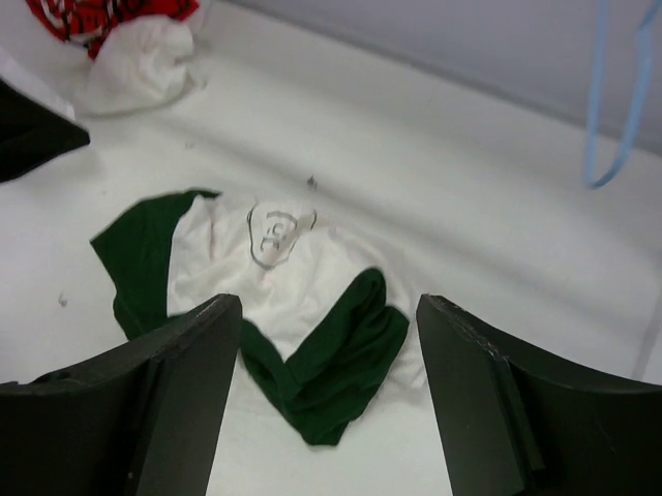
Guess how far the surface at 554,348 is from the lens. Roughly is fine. It's 18 inches away.
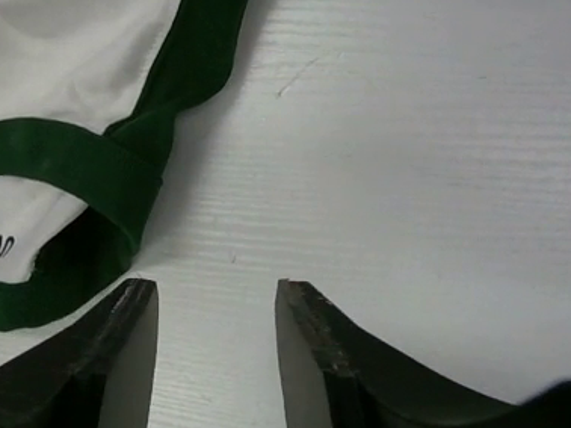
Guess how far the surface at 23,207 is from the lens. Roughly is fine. It's 10 inches away.
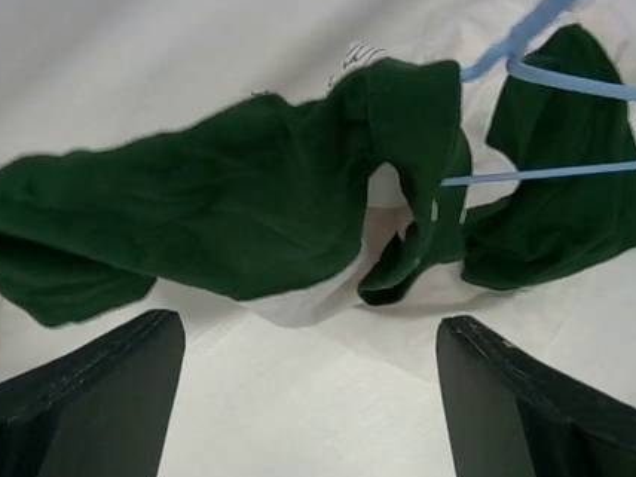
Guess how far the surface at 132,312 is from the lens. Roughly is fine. It's 19 inches away.
